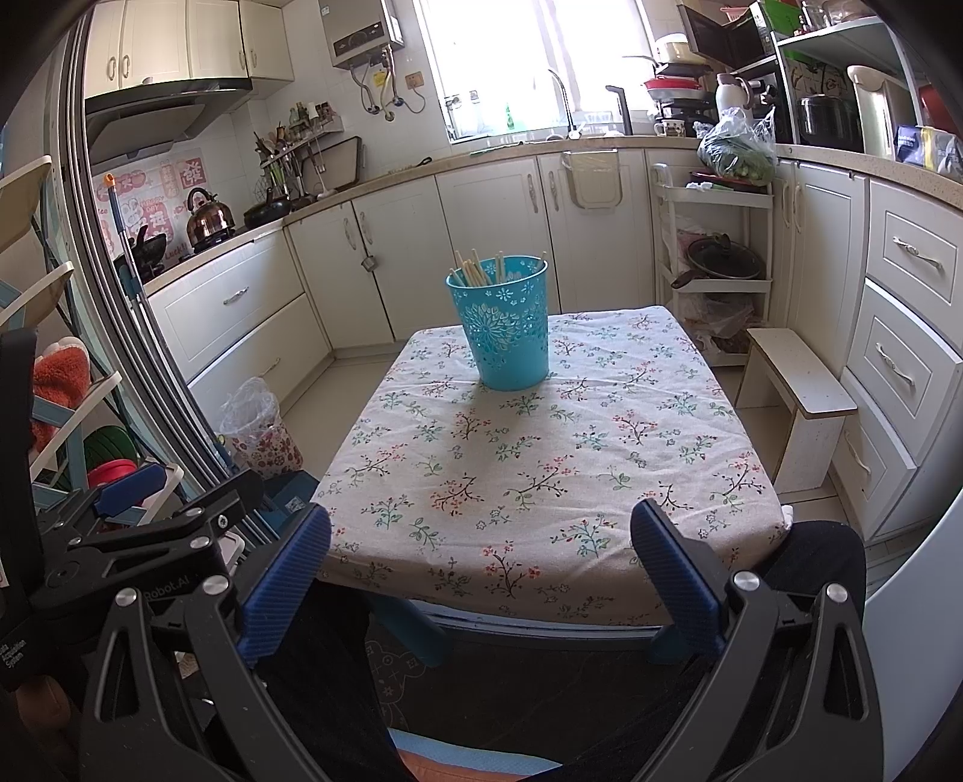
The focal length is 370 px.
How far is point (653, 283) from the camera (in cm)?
121.3
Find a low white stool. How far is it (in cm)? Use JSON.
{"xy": [783, 370], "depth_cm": 65.1}
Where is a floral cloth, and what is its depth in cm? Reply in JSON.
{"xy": [463, 495], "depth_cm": 37.3}
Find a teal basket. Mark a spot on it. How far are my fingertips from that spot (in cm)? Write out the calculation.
Where the fingertips would meet: pixel (484, 505), depth: about 12.9 cm
Teal basket: pixel (503, 319), depth: about 44.0 cm
Forward = object depth - fingertip depth = 44.0 - 12.9 = 31.1 cm
Right of the fingertips: about 2.5 cm
Down from the fingertips: about -13.8 cm
Straight-line distance = sqrt(forward^2 + right^2 + down^2) = sqrt(31.1^2 + 2.5^2 + (-13.8)^2) = 34.1 cm
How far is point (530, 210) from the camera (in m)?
1.16
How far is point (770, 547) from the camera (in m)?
0.23
